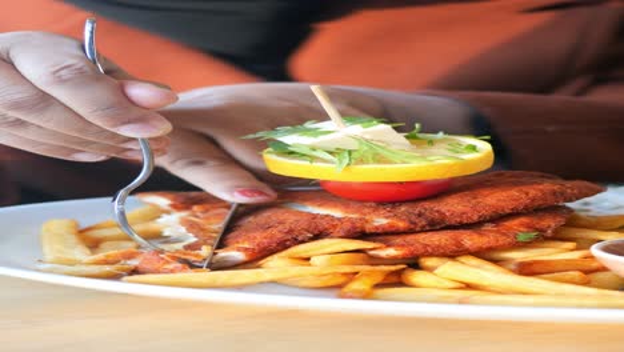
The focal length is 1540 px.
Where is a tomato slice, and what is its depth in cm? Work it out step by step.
Location: (386, 190)
Edge pixels: (326, 190), (450, 186)
Apparent span = √((450 − 326)² + (190 − 186)²) = 124 px
Actual span ≈ 5.7 cm
Depth = focal length × actual span ÷ apparent span = 1540 × 5.7 ÷ 124 = 70.8 cm
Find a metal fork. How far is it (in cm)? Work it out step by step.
Location: (146, 170)
Edge pixels: (84, 26), (186, 263)
Apparent span = √((186 − 84)² + (263 − 26)²) = 258 px
Actual span ≈ 12.0 cm
Depth = focal length × actual span ÷ apparent span = 1540 × 12.0 ÷ 258 = 71.6 cm
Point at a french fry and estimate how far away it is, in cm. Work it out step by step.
Location: (246, 276)
Edge pixels: (123, 279), (403, 266)
Apparent span = √((403 − 123)² + (279 − 266)²) = 280 px
Actual span ≈ 11.5 cm
Depth = focal length × actual span ÷ apparent span = 1540 × 11.5 ÷ 280 = 63.2 cm
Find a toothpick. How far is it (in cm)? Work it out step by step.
Location: (328, 107)
Edge pixels: (314, 86), (343, 127)
Apparent span = √((343 − 314)² + (127 − 86)²) = 50 px
Actual span ≈ 2.4 cm
Depth = focal length × actual span ÷ apparent span = 1540 × 2.4 ÷ 50 = 73.9 cm
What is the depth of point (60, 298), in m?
0.661
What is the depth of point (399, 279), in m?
0.650
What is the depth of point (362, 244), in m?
0.659
